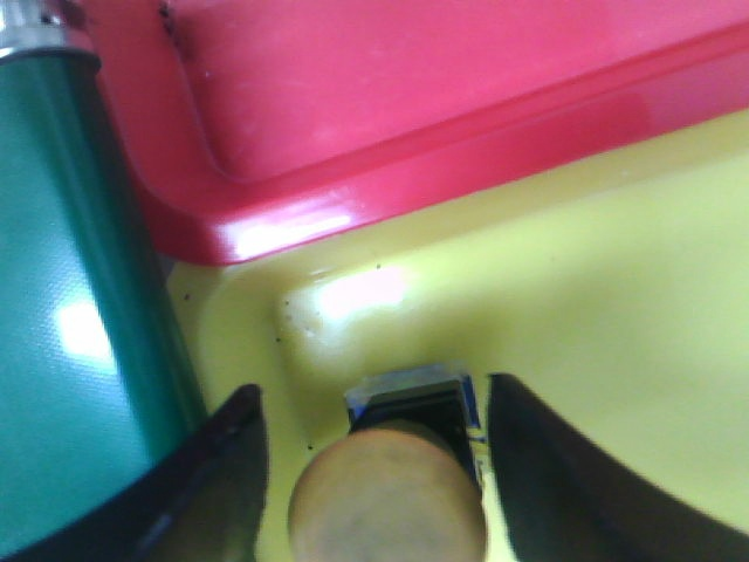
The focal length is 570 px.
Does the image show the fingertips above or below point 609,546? above
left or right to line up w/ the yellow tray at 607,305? right
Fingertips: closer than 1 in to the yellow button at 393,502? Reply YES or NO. YES
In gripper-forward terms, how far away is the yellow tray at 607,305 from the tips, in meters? 0.063 m
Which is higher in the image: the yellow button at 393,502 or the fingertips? the fingertips
